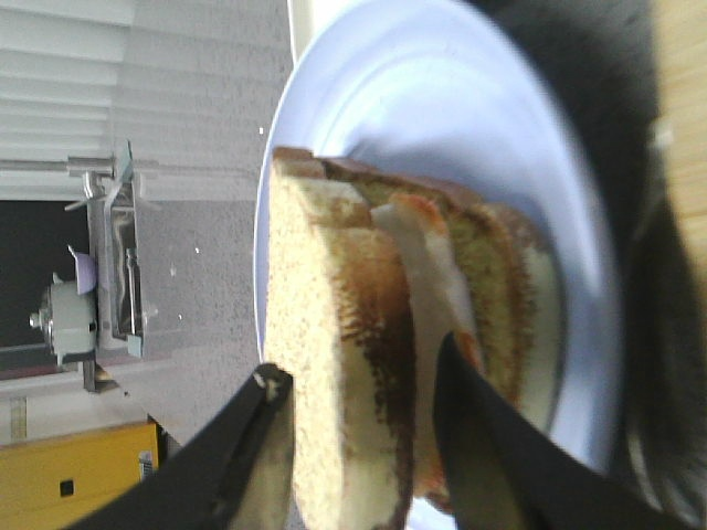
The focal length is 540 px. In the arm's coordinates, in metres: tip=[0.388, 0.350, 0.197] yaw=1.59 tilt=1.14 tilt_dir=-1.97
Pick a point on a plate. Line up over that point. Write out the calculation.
Plate: pixel (413, 87)
Spot straight below the gripper: (412, 394)
Offset right in the image ≈ -0.070 m
Offset up in the image ≈ 0.096 m
Image right, in the arm's axes = (cos(yaw), sin(yaw)) = (cos(1.59), sin(1.59)) = (-0.019, 1.000)
Image up, in the arm's axes = (-sin(yaw), cos(yaw)) = (-1.000, -0.019)
Move = offset right × image right + offset up × image up = -0.070 × (-0.019, 1.000) + 0.096 × (-1.000, -0.019) = (-0.095, -0.072) m
Goal = tip + move = (0.388, 0.350) + (-0.095, -0.072) = (0.293, 0.278) m
Length of the move = √((-0.095)² + (-0.072)²) = 0.119 m
Lined up to begin with (within 0.02 m)? 0.119 ≥ 0.02, so no
